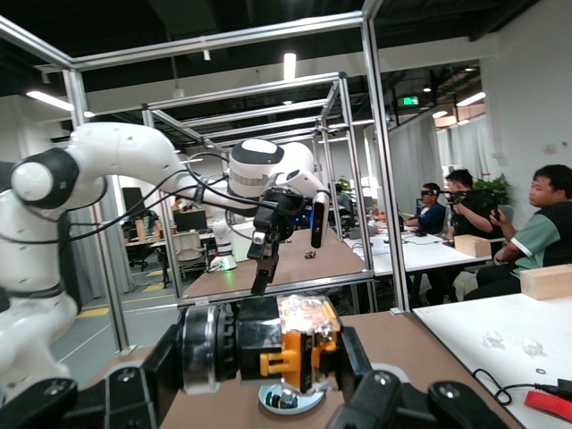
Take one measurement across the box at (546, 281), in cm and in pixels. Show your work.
Real span ~ 12.0 cm
Edges: (545, 267), (549, 298)
Span in the image = sqrt((549 - 545)**2 + (298 - 267)**2) = 31 px
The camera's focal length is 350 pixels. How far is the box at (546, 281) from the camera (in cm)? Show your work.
Depth = focal length * real span / span in the image = 350 * 12.0 / 31 = 135.5 cm
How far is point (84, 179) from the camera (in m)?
0.684
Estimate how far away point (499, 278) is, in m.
2.228
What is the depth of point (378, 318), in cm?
137.2
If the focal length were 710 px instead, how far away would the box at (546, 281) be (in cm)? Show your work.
Depth = focal length * real span / span in the image = 710 * 12.0 / 31 = 274.8 cm
